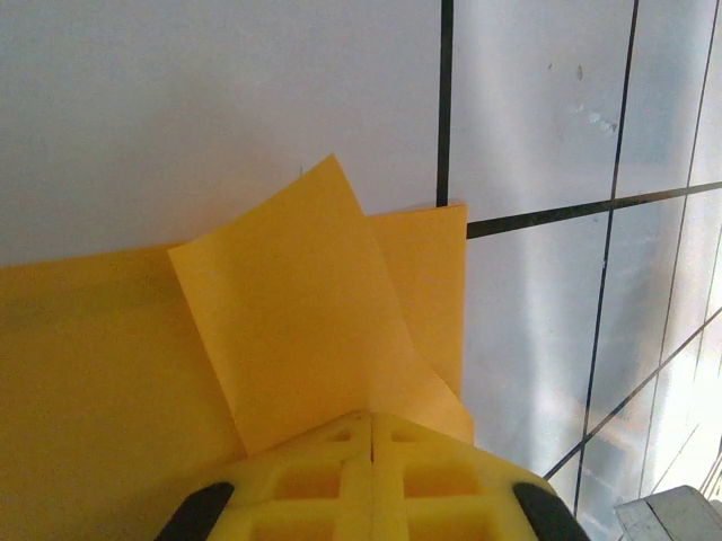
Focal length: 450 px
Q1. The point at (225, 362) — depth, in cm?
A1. 6.9 centimeters.

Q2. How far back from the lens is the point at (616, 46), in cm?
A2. 14.4 centimeters.

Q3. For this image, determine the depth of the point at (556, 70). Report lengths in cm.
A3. 12.2 centimeters.

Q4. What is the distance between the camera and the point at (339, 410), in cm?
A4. 8.6 centimeters.

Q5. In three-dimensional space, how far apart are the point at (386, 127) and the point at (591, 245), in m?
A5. 0.108 meters.

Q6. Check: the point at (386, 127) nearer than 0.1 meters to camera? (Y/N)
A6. Y.

